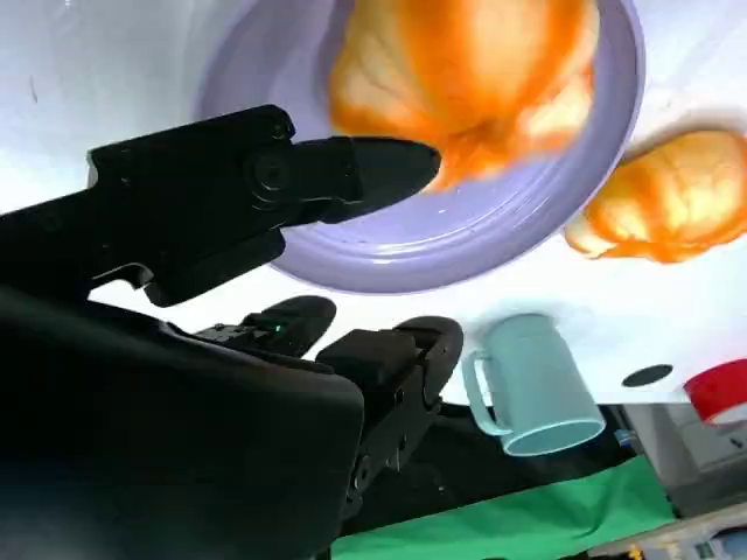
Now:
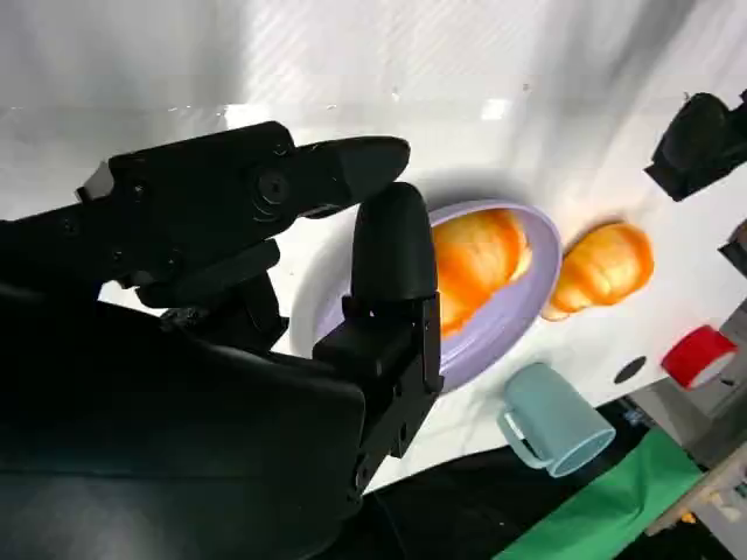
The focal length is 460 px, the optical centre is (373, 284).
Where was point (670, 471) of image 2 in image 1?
[640, 504]
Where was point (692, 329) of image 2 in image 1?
[740, 357]
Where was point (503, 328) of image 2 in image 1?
[509, 231]
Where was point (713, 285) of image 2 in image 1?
out of view
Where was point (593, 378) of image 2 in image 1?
[603, 364]
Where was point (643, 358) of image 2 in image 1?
[668, 368]
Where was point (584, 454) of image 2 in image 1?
[553, 440]
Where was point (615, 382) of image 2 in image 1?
[624, 383]
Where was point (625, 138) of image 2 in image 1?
out of view
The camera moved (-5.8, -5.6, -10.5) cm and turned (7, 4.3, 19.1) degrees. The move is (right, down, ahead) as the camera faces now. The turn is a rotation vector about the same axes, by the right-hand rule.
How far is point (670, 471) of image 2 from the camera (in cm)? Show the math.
Match in image 1: (640, 504)
Lens distortion: small
Without the rotation = (640, 504) rotated by (-7, -4.3, -19.1) degrees = (675, 466)
Shift in x = 675 − 670 = 5 px, too small to triangulate
Estimated depth ≈ 102.8 cm
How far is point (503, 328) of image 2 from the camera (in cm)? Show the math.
Match in image 1: (509, 231)
Lens distortion: small
Without the rotation = (509, 231) rotated by (-7, -4.3, -19.1) degrees = (457, 252)
Shift in y = 252 − 328 = -76 px
Pixels from centre = 252 − 284 = -32 px
Depth = (focal length × move down − pixels from centre × move ahead) / shift = (460 × (-5.6) − (-32) × (-10.5)) / (-76) = (-2576 − 336) / (-76) = -2912 / (-76) = 38.3 cm
